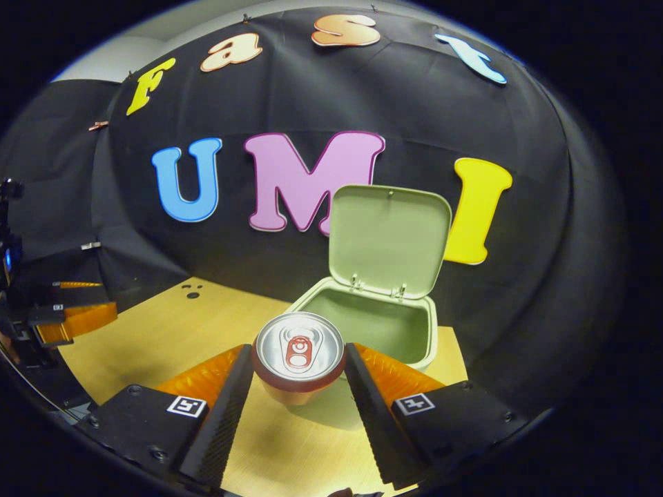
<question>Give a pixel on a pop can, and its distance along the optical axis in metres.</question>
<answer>(300, 351), 0.116 m</answer>
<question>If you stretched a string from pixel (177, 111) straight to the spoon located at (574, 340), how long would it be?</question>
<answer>Not in this picture</answer>
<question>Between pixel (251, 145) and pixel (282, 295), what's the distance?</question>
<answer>About 0.545 m</answer>
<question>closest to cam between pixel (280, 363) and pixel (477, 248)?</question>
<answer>Pixel (280, 363)</answer>
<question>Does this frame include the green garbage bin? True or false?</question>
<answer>True</answer>
